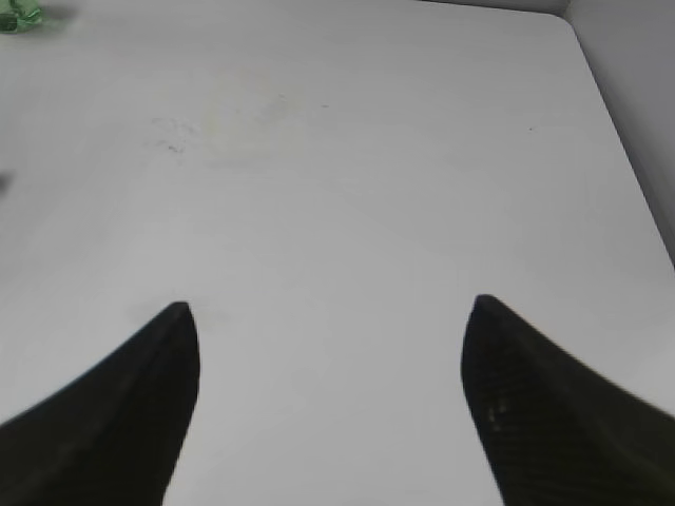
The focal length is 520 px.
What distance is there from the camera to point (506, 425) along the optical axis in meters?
0.099

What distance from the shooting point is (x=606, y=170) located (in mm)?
464

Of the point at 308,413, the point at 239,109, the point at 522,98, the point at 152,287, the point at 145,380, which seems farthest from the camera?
the point at 522,98

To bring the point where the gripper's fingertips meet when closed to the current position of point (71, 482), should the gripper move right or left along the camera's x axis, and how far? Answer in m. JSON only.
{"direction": "left", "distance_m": 0.031}

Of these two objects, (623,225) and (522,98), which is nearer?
(623,225)

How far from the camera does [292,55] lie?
0.533 metres

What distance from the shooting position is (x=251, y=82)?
0.499 metres

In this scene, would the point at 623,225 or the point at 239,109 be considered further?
the point at 239,109

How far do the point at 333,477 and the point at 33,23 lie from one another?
0.522 metres

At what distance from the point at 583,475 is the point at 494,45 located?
0.575m

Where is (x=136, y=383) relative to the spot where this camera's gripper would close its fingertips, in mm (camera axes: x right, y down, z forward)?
(-32, -1, -36)

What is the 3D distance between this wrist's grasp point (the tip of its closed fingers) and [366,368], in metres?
0.218

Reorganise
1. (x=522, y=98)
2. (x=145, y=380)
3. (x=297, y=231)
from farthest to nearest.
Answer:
(x=522, y=98)
(x=297, y=231)
(x=145, y=380)

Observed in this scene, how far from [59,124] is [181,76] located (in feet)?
0.385

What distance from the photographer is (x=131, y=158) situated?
42.4 cm

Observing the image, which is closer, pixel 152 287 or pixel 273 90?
pixel 152 287

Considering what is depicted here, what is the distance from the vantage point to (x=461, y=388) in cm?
32.7

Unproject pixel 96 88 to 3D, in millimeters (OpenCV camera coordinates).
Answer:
(-222, -133, 475)

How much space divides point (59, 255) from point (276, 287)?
0.498 feet

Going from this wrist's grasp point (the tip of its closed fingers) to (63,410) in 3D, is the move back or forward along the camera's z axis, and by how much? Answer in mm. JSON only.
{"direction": "back", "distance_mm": 45}

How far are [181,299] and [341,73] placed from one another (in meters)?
0.290

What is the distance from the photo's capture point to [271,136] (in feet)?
1.494

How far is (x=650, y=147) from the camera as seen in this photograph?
48.4cm

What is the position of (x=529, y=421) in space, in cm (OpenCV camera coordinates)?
(3.2, 3.2, 8.9)

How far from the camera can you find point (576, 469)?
2.89 inches

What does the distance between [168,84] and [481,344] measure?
0.452 m

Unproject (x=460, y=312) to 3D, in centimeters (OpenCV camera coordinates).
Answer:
(8.4, 5.5, 36.1)
